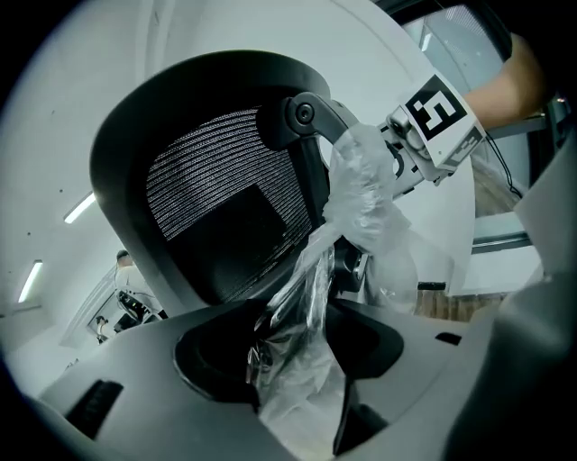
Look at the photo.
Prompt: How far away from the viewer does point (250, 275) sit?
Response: Its depth is about 74.9 centimetres.

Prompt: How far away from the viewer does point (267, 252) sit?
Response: Its depth is about 82.7 centimetres.

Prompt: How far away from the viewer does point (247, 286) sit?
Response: Its depth is about 72.9 centimetres.

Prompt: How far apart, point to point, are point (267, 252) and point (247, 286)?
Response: Somewhere around 23.5 centimetres.

